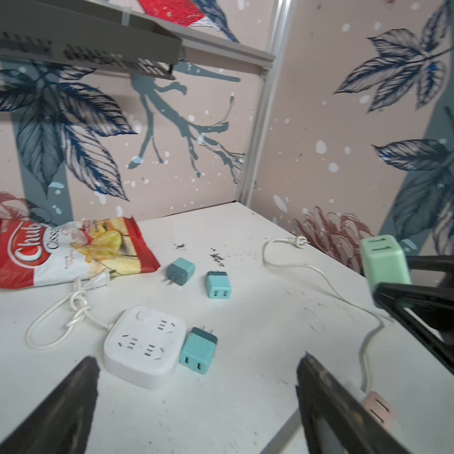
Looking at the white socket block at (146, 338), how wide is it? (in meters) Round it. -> 0.10 m
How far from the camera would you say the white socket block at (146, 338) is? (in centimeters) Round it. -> 35 cm
